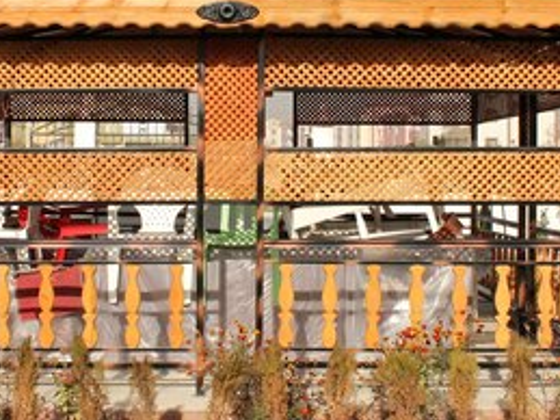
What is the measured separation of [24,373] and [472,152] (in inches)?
142

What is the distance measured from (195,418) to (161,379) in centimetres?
110

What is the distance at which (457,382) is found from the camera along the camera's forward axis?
6.44 metres

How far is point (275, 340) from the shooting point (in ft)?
22.3

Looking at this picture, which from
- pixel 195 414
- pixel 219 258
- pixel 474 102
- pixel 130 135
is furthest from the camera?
pixel 130 135

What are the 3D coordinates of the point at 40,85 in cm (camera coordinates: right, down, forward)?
(-178, -92, 768)

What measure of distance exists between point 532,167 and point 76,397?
373 centimetres

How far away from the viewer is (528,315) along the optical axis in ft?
32.8

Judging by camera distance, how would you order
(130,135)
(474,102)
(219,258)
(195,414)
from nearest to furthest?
(195,414), (219,258), (474,102), (130,135)

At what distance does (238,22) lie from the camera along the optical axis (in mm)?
7106

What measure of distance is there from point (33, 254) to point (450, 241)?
15.1 ft

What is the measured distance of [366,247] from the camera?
8.95 m

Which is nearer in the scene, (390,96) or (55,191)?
(55,191)

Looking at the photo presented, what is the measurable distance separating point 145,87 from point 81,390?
7.83ft

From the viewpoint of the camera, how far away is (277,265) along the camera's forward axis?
8.13 metres

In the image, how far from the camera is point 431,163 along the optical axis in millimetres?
7755

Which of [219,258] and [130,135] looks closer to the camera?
[219,258]

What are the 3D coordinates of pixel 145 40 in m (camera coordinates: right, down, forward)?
(-1.00, -1.26, 7.66)

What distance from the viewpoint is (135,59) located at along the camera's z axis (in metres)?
7.67

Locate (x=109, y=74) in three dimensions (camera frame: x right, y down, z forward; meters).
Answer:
(-1.27, -1.01, 7.69)

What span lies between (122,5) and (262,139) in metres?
1.40

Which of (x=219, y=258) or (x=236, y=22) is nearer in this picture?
(x=236, y=22)

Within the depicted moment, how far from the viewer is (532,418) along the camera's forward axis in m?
6.69
